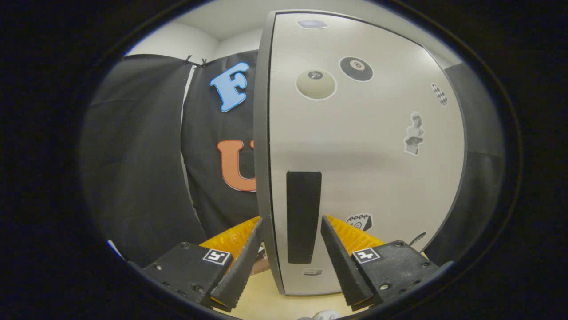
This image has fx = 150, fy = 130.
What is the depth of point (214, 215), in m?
0.766
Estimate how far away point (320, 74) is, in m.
0.127
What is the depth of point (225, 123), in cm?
71.3
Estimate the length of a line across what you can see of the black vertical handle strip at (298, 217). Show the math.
Actual size ~ 3.6 cm
Edge pixels: (286, 217), (318, 217)
Size in pixels = 318 - 286 = 32 px
